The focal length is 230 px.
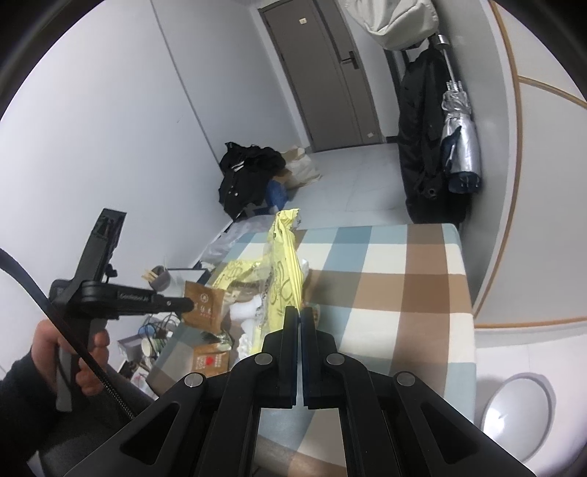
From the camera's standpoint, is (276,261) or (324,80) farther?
(324,80)

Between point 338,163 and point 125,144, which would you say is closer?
point 125,144

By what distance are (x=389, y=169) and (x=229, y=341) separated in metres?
1.625

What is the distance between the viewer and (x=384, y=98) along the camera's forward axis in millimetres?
1729

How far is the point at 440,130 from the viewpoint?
32.3cm

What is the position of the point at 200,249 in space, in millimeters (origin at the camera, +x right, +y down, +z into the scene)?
(-563, -29, 1214)

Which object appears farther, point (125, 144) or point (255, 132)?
point (255, 132)

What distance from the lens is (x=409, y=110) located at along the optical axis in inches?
13.40

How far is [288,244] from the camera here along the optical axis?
161mm

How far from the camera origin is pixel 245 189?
115.3cm

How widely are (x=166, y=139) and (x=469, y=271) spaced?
54.70 inches

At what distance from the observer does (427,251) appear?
0.292 metres

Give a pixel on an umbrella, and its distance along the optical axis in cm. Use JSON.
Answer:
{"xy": [458, 142], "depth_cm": 28.9}

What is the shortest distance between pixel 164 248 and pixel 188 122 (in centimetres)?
74.7

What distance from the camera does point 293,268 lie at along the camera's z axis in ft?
0.498

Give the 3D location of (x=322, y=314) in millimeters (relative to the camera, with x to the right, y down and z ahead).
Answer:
(30, 77, 280)

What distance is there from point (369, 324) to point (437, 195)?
0.321 metres

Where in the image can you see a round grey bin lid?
(517,415)

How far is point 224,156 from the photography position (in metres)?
1.314
